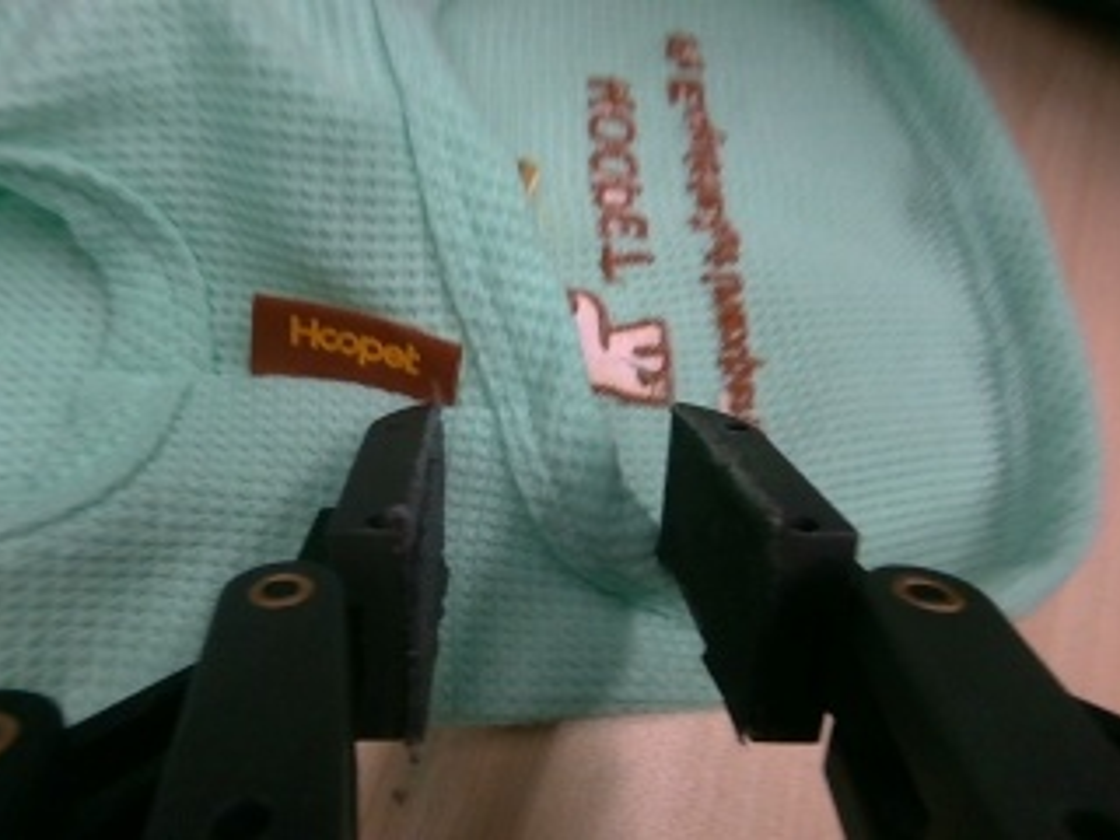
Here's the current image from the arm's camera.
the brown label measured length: 27 millimetres
